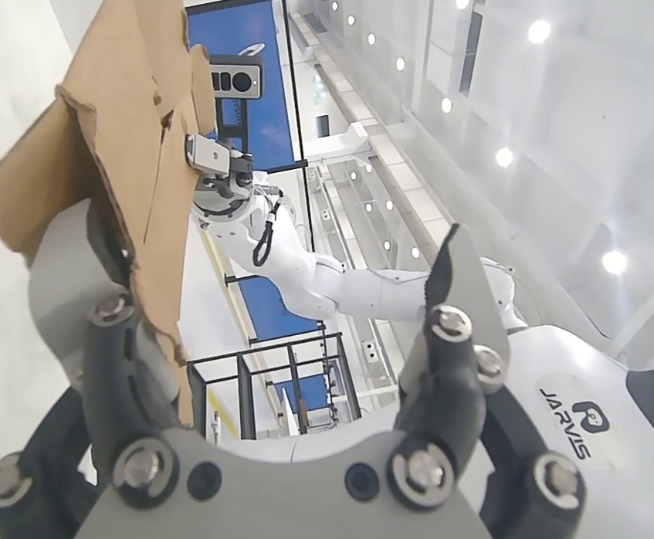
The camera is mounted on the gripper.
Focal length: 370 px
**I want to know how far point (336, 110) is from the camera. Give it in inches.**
278.2 inches.

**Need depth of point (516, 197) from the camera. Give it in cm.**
503.3 centimeters.

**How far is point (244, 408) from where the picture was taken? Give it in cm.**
238.3 centimeters.

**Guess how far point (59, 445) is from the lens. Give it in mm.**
75 millimeters.

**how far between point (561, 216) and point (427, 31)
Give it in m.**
3.372 meters.

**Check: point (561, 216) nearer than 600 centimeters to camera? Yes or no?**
Yes.

